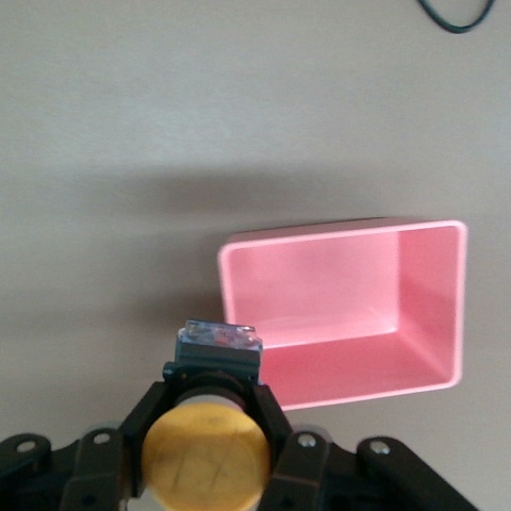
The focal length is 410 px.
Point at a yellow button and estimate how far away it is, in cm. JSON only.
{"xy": [207, 451], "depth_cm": 11.2}
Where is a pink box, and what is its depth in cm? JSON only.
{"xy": [352, 303], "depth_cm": 32.2}
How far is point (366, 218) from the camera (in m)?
0.31
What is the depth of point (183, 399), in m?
0.13
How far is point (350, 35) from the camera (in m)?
0.28
